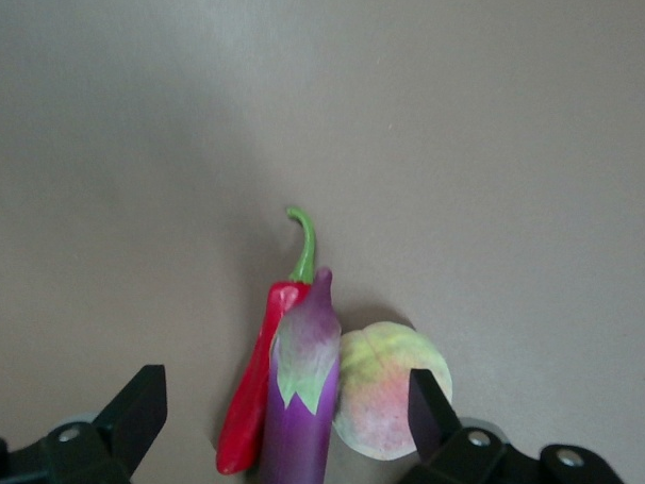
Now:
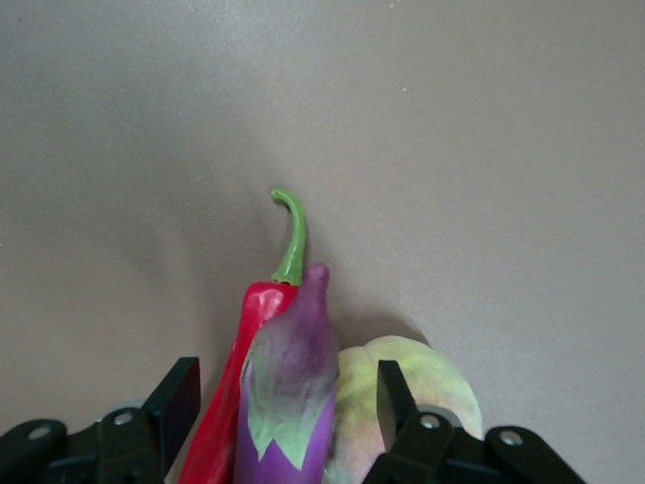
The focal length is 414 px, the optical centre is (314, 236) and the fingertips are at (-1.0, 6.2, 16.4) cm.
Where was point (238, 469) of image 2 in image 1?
[270, 415]
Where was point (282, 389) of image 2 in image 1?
[301, 355]
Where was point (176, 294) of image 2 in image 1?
[212, 290]
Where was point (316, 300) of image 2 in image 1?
[323, 293]
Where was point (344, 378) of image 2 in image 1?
[346, 352]
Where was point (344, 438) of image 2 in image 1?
[346, 395]
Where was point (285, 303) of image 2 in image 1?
[300, 298]
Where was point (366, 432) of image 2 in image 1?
[363, 390]
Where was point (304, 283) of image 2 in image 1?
[315, 282]
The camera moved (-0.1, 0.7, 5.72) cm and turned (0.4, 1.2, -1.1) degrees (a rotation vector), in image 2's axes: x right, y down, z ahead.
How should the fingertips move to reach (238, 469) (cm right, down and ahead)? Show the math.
In image 1: (270, 415)
Lens distortion: small
Corrected for the turn = (270, 415) rotated by (-0.4, -1.2, 1.1) degrees = (258, 418)
Disparity in y = 418 - 469 = -51 px
Pixels from centre = 418 - 236 = 182 px
Depth = (focal length · move down - pixels from centre · move ahead) / disparity = (414 · 0.7 - 182 · 5.72) / (-51) = (289.8 - 1041.04) / (-51) = -751.24 / (-51) = 14.7 cm
Right of the camera = (x - centre x) · depth / focal length = (238 - 314) · 14.7 / 414 = -2.7 cm
Down from the camera = (y - centre y) · depth / focal length = (469 - 236) · 14.7 / 414 = 8.3 cm
From the fingertips = (right, down, depth) - fingertips = (-2.7, 8.3, 14.7) - (-1.0, 6.2, 16.4) = (-1.7, 2.1, -1.7) cm
Between the fingers? no
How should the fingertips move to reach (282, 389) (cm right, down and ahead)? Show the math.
In image 1: (301, 355)
Lens distortion: small
Corrected for the turn = (301, 355) rotated by (-0.4, -1.2, 1.1) degrees = (290, 358)
Disparity in y = 358 - 389 = -31 px
Pixels from centre = 358 - 236 = 122 px
Depth = (focal length · move down - pixels from centre · move ahead) / disparity = (414 · 0.7 - 122 · 5.72) / (-31) = (289.8 - 697.84) / (-31) = -408.04 / (-31) = 13.2 cm
Right of the camera = (x - centre x) · depth / focal length = (282 - 314) · 13.2 / 414 = -1.0 cm
Down from the camera = (y - centre y) · depth / focal length = (389 - 236) · 13.2 / 414 = 4.9 cm
From the fingertips = (right, down, depth) - fingertips = (-1.0, 4.9, 13.2) - (-1.0, 6.2, 16.4) = (0.0, -1.3, -3.2) cm
Between the fingers? maybe
